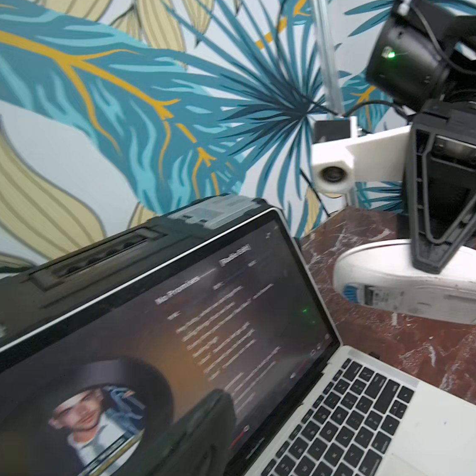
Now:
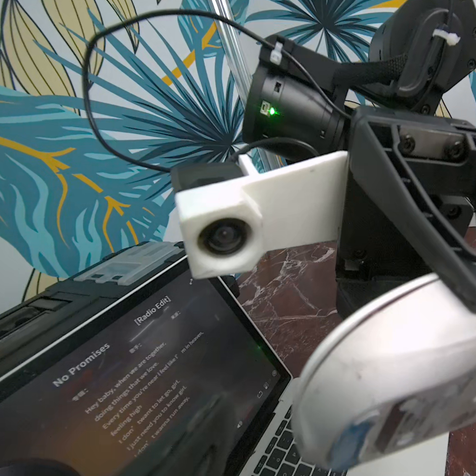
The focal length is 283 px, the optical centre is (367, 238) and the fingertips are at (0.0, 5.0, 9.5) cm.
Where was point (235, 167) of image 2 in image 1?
[346, 128]
